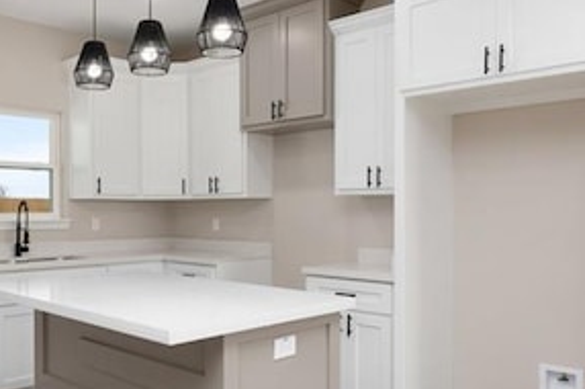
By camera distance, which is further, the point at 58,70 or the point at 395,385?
the point at 58,70

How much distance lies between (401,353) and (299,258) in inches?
56.5

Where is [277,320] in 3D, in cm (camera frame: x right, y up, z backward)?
(-6, -43, -217)

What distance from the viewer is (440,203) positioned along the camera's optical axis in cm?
416

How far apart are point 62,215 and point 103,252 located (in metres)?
0.51

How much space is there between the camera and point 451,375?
4240 mm

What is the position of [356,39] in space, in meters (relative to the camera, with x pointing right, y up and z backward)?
(0.38, 0.99, -4.24)

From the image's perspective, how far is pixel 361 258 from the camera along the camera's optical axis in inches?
182

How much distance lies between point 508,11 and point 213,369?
2.31 meters

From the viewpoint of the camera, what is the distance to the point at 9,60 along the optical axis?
4.66 m

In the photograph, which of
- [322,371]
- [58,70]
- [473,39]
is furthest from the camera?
[58,70]

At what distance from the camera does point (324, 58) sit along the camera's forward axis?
174 inches

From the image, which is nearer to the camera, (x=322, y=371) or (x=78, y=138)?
(x=322, y=371)

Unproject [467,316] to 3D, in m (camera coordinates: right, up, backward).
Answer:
(1.04, -0.76, -4.21)

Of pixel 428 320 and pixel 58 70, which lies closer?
pixel 428 320

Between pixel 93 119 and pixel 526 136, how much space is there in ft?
10.2

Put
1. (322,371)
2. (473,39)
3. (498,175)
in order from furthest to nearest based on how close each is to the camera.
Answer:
1. (498,175)
2. (473,39)
3. (322,371)

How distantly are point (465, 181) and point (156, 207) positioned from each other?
112 inches

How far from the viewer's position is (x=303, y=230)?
5.01m

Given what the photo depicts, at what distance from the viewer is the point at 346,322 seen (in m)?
4.00

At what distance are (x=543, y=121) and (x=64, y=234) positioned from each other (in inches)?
138

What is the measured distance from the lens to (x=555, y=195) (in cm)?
394

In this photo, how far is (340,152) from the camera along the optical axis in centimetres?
434
